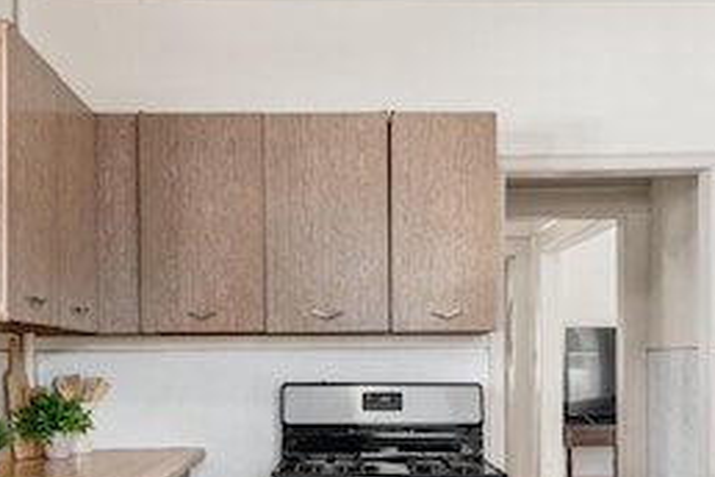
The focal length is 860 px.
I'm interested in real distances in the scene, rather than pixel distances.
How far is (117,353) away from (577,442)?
4.69 m

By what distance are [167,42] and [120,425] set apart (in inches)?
58.1

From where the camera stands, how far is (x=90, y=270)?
287cm

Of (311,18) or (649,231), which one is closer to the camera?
(311,18)

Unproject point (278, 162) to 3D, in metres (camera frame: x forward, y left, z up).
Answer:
(3.05, 0.28, 0.25)

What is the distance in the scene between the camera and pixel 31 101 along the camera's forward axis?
7.94ft

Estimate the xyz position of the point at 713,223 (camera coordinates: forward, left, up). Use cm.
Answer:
(344, -137, 4)

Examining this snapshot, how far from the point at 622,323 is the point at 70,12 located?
2906 millimetres

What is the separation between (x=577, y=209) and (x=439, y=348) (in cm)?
144

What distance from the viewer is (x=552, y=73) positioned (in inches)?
138

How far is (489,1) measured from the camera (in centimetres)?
352

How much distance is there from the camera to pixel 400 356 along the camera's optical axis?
10.8 feet

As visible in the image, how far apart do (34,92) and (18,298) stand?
1.95 ft

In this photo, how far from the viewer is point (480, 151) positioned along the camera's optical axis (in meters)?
3.07

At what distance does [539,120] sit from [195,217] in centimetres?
139

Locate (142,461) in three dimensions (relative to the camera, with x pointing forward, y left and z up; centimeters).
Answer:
(284, 74, -77)

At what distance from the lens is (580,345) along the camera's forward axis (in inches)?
291

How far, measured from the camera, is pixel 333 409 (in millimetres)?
3190

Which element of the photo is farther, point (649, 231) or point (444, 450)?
point (649, 231)

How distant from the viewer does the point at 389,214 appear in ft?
9.95
